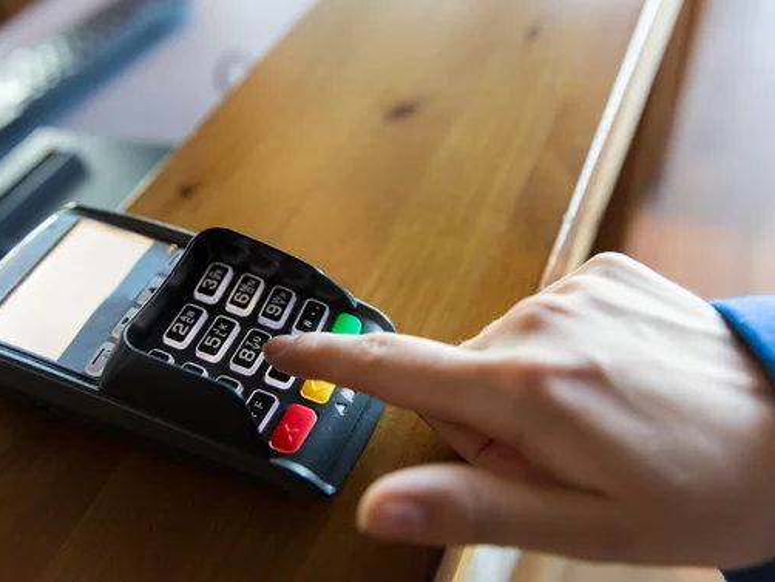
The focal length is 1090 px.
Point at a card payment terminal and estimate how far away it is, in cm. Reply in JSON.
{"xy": [170, 341], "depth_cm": 35.9}
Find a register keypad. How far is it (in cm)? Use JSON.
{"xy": [241, 340], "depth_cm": 36.6}
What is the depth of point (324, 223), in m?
0.432
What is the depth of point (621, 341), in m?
0.324
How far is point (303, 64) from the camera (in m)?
0.515
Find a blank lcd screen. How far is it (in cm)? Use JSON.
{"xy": [65, 289], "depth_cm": 38.9}
